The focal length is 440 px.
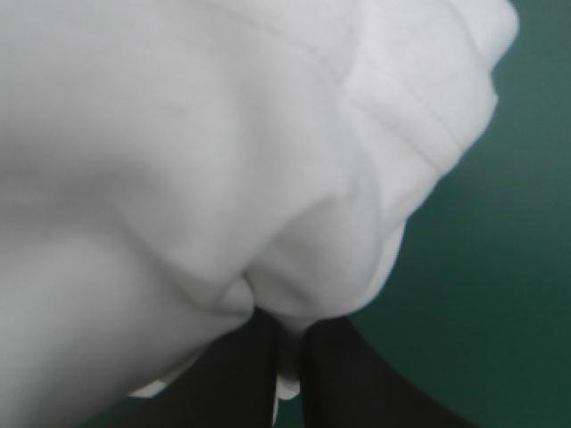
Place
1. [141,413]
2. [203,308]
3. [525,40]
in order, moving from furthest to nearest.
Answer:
[525,40]
[203,308]
[141,413]

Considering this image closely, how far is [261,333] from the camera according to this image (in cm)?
8.9

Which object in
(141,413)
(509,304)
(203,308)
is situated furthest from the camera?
(509,304)

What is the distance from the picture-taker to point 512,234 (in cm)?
13.1

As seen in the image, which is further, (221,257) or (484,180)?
(484,180)

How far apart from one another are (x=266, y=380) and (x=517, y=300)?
0.325ft

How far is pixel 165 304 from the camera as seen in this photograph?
0.273 ft

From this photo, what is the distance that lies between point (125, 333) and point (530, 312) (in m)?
0.123

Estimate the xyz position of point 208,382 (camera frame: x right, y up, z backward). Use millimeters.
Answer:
(-12, -30, -71)

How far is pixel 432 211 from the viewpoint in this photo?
0.128 meters

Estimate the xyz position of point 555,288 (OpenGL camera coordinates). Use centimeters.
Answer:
(8.4, -2.9, -13.8)

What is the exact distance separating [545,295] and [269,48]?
121mm

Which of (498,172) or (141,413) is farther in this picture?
(498,172)

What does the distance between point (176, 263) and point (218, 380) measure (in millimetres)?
21

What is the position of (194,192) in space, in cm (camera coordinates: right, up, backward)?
(-1.5, 0.0, -7.4)

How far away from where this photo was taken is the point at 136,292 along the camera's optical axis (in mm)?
81

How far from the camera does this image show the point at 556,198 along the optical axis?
0.126 metres

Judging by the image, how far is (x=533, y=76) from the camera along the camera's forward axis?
0.114 meters

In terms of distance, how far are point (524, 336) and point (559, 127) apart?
0.069 meters

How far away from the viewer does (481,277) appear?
0.136 metres

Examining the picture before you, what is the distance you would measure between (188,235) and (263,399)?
0.095ft

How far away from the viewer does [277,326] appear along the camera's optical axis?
0.317 feet

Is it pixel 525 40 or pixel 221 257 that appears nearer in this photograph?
pixel 221 257
